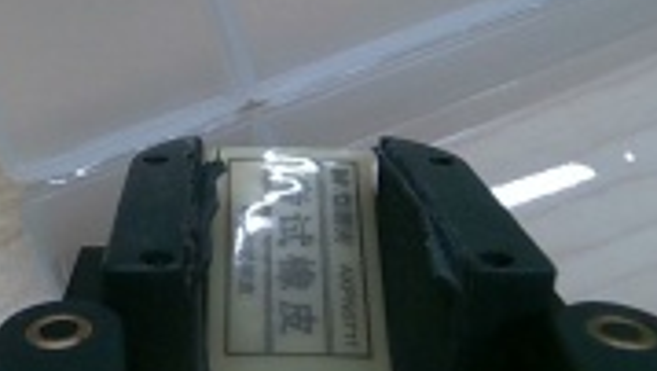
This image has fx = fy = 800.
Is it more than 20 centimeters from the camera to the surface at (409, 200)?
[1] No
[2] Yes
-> 1
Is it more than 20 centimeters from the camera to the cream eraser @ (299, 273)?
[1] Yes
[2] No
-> 2
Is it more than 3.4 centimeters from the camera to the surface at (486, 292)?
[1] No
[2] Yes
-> 2
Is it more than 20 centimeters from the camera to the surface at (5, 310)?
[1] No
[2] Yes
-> 1
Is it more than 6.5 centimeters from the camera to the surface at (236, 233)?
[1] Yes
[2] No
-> 1
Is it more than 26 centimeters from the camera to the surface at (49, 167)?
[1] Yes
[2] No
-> 2
